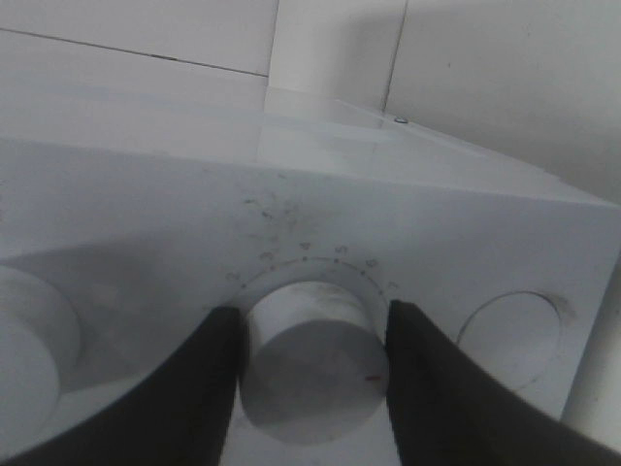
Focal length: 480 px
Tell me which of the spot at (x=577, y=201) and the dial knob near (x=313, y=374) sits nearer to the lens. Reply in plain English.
Checking the spot at (x=577, y=201) against the dial knob near (x=313, y=374), the one with less depth is the dial knob near (x=313, y=374).
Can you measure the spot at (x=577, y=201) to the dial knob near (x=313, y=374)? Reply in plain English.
The real-world distance between the spot at (x=577, y=201) and the dial knob near (x=313, y=374) is approximately 8.8 centimeters.
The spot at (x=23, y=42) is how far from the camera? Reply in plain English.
Seen from the camera, the spot at (x=23, y=42) lies at a depth of 70.1 centimeters.
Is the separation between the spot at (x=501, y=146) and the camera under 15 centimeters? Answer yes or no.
No
